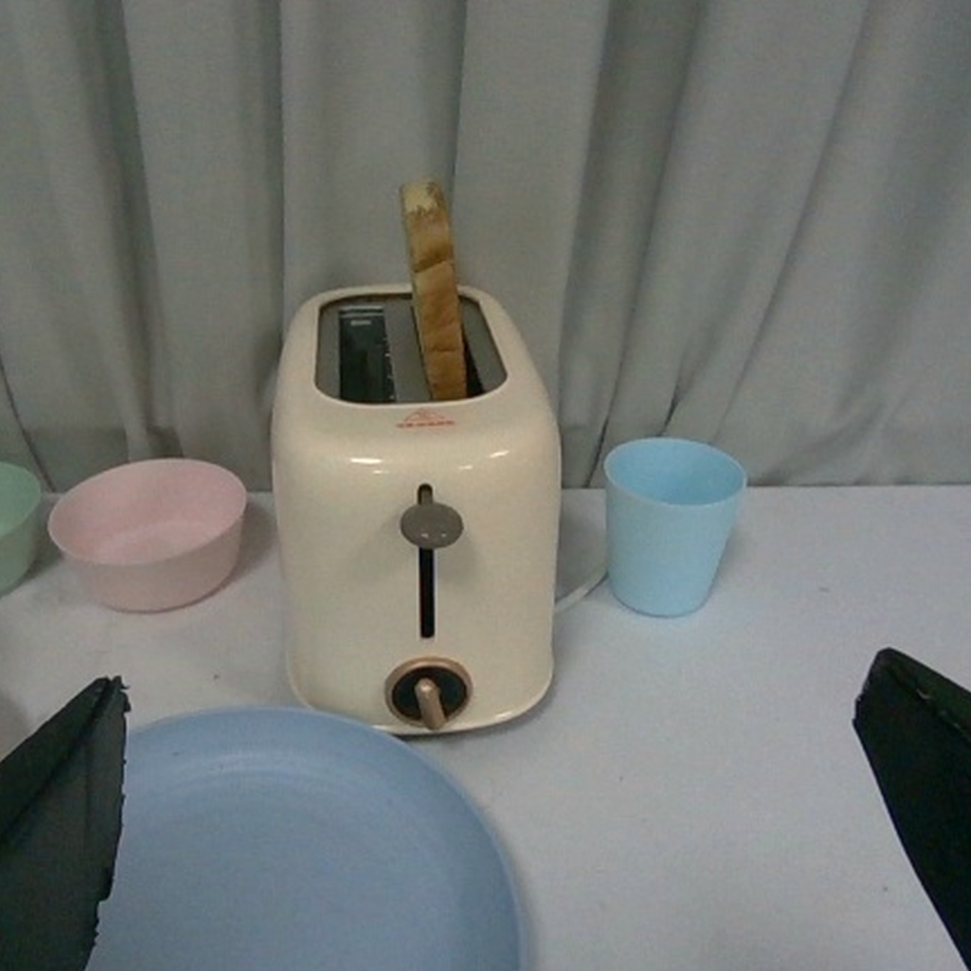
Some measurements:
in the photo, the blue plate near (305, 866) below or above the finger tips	Below
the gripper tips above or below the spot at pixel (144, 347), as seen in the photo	Below
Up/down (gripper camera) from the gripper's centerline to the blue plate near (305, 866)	Down
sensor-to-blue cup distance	46.3 centimetres
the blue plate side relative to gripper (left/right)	Left
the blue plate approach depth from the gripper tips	16.6 centimetres
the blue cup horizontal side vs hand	Right
